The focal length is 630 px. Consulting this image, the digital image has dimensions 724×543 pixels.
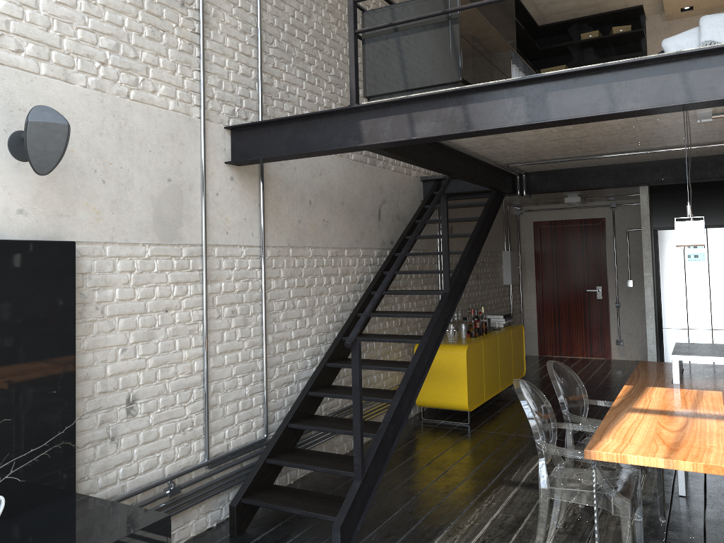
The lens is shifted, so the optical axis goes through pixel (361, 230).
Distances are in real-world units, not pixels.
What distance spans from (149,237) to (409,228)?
9.99 ft

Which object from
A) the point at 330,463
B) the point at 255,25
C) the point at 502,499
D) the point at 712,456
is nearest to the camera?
the point at 712,456

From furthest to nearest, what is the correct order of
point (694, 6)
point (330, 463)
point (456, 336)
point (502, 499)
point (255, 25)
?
1. point (694, 6)
2. point (456, 336)
3. point (255, 25)
4. point (502, 499)
5. point (330, 463)

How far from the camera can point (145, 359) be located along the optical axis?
343cm

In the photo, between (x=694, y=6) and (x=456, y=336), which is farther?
(x=694, y=6)

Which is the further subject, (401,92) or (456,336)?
(456,336)

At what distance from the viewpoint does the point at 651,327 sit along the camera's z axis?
6709 mm

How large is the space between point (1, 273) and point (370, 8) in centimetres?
443

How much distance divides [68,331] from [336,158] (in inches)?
114

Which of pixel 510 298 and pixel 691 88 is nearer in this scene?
pixel 691 88

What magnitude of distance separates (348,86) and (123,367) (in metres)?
3.24

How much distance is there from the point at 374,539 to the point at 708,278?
4.83 m

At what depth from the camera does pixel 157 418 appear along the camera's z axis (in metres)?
3.48

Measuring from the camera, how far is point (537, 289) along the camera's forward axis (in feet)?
33.9

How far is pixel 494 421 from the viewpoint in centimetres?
616

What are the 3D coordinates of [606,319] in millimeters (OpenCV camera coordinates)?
(3834, 1387, 9820)

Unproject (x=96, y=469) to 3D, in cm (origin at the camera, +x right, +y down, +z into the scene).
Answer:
(-132, 119, 312)

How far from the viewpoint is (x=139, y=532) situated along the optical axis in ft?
8.12

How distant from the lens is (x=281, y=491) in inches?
151

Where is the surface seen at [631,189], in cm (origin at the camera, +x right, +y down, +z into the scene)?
(354, -55, 822)

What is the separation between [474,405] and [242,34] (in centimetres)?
409

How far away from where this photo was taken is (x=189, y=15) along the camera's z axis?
152 inches

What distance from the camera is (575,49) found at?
997cm
